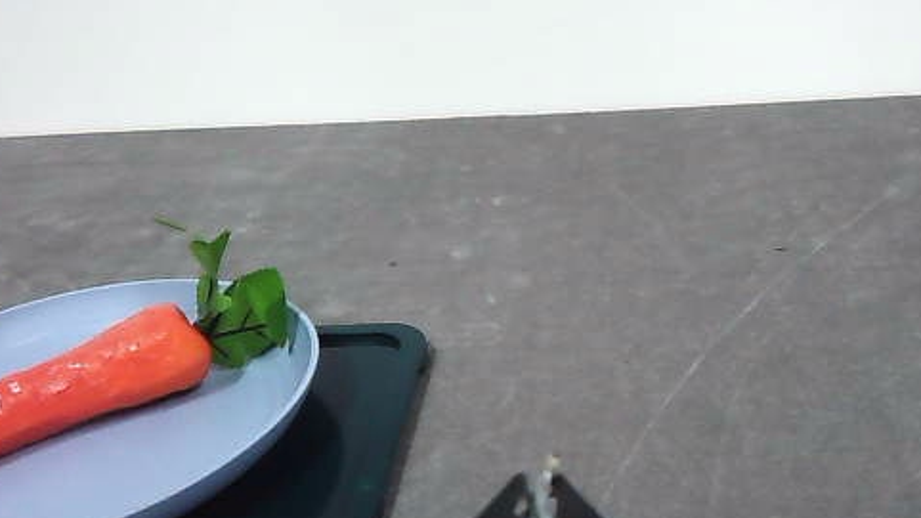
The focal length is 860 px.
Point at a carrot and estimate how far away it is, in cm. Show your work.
Location: (149, 356)
Edge pixels: (42, 362), (66, 429)
Size in pixels = √((66 − 42)² + (429 − 362)²) = 71 px
Actual size ≈ 2.8 cm
Distance from the camera = focal length × actual size ÷ size in pixels = 860 × 2.8 ÷ 71 = 33.9 cm
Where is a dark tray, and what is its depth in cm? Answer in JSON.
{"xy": [302, 515], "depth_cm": 31.5}
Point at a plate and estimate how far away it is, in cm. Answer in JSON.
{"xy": [77, 494], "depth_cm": 32.9}
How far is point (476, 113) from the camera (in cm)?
74.6
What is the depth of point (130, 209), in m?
0.600
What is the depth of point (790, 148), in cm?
63.2
